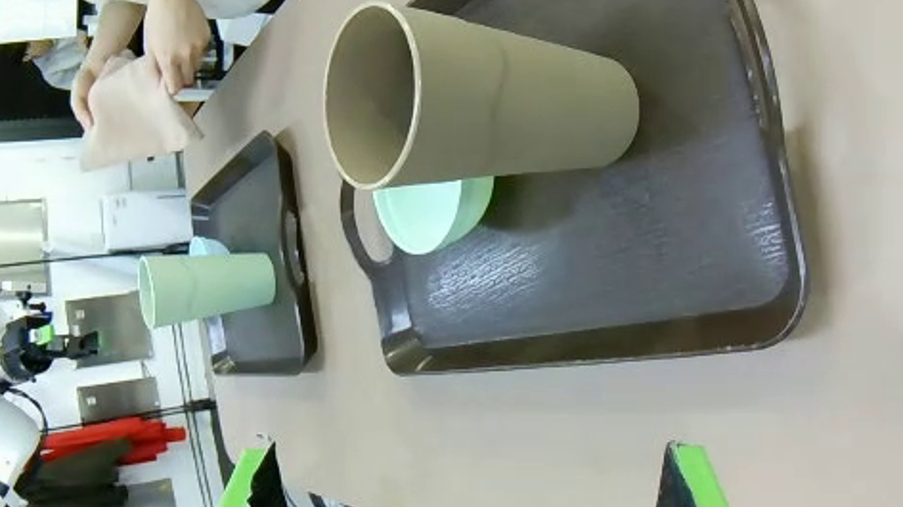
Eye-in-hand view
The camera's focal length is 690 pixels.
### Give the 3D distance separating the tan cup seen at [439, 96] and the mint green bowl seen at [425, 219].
7.7 in.

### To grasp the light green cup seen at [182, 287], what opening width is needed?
2.7 in.

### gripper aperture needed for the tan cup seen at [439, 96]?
2.7 in.

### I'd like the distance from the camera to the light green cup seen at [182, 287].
29.2 in.

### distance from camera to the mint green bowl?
18.5 in.

